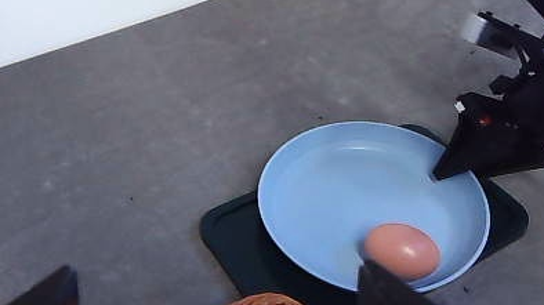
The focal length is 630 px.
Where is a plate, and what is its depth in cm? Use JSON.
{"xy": [343, 178], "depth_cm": 62.8}
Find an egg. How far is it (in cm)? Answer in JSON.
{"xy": [405, 250], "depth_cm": 53.1}
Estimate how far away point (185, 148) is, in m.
0.677
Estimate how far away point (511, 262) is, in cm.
55.3
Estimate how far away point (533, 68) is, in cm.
54.2
